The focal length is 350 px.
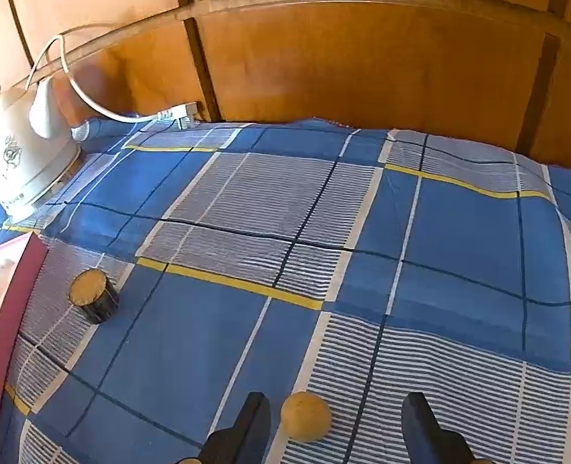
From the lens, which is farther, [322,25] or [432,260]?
[322,25]

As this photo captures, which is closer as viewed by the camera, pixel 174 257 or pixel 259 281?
pixel 259 281

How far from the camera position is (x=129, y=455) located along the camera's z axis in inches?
6.47

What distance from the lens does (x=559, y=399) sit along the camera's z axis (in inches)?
5.50

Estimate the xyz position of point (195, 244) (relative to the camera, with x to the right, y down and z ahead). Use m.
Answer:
(-0.073, 0.009, 0.276)

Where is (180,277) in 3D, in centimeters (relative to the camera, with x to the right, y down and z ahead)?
(-8.1, 3.2, 25.6)

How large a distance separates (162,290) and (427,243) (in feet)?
0.655

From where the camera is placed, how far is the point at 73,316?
9.81 inches

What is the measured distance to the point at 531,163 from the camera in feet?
0.965

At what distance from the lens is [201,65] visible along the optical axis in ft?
1.341

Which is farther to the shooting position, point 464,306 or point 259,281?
point 259,281

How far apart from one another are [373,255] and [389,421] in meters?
0.115

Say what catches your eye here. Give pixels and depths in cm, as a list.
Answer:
- blue checked cloth (456, 264): 22.0 cm
- small yellow fruit (306, 416): 15.2 cm

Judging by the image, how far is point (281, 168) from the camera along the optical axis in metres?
0.328

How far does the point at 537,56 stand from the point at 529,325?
26.3 centimetres

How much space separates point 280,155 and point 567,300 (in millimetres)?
282

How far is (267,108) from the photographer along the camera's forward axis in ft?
1.376

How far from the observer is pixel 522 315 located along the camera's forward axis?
0.184 meters
